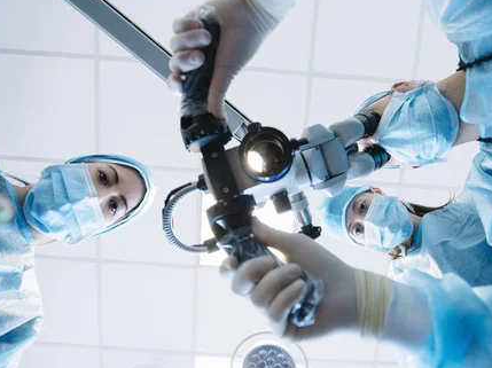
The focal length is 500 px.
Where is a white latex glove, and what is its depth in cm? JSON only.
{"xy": [291, 287], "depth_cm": 62.0}
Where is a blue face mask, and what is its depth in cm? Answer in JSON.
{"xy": [418, 125], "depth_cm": 93.0}
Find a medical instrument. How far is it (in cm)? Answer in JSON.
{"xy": [264, 171], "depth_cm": 70.3}
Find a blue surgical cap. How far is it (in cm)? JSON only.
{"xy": [141, 172], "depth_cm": 131.2}
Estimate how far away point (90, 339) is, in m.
1.63
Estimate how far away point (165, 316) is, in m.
1.61
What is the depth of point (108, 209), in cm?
125.6
